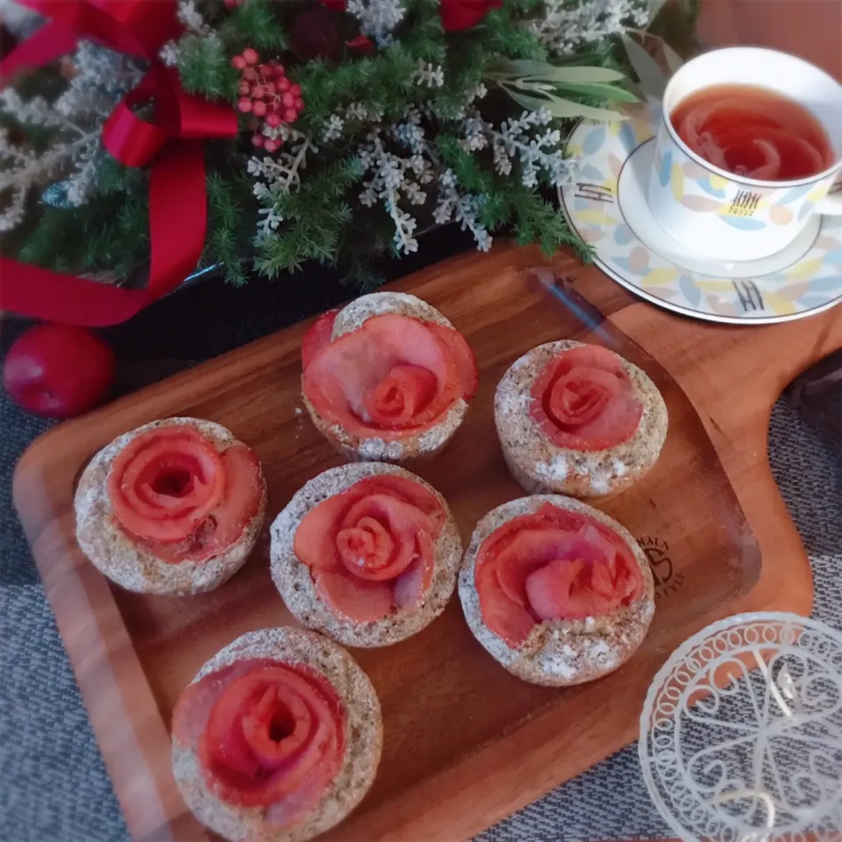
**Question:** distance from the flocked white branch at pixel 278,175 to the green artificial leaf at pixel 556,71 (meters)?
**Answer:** 0.13 meters

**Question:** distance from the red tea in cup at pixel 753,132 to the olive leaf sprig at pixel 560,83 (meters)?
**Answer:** 0.09 meters

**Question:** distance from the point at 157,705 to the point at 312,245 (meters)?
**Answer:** 0.21 meters

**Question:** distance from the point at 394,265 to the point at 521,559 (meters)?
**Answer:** 0.19 meters

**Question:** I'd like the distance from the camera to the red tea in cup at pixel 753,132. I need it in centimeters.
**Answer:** 59 centimeters

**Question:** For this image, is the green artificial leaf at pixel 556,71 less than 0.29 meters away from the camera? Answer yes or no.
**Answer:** no

